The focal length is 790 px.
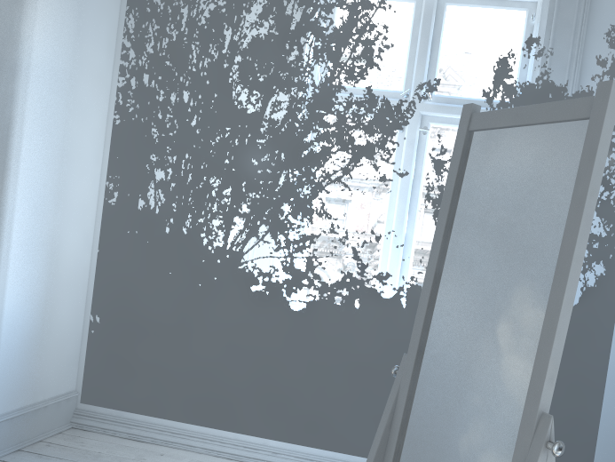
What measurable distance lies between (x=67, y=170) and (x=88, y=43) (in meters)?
0.60

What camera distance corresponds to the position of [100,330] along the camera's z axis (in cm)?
342

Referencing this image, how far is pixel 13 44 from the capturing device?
323 centimetres

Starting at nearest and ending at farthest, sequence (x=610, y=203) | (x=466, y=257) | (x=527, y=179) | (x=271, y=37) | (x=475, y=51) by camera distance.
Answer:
(x=527, y=179) < (x=466, y=257) < (x=610, y=203) < (x=271, y=37) < (x=475, y=51)

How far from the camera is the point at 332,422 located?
316 cm

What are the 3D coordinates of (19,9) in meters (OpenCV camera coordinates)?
(-1.15, -0.88, 3.24)

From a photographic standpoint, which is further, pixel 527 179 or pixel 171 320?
pixel 171 320

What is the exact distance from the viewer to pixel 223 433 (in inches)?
151

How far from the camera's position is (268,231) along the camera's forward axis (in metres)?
3.24

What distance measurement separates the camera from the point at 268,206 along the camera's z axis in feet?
10.6

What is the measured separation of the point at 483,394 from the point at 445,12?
8.45 ft

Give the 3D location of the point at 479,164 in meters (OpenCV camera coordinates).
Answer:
(0.38, -0.15, 1.73)

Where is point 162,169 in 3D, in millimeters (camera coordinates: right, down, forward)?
(-609, -258, 3362)

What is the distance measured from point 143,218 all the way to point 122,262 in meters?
0.21

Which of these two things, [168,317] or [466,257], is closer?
[466,257]

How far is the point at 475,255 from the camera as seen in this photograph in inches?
65.6

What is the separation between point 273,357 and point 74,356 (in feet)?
4.20

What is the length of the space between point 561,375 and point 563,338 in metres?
1.70

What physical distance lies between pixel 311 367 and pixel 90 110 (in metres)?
1.68

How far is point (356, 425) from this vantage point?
3136mm

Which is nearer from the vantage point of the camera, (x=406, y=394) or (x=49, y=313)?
(x=406, y=394)

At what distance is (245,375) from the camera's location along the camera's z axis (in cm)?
325

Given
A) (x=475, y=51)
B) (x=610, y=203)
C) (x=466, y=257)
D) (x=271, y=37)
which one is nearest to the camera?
(x=466, y=257)
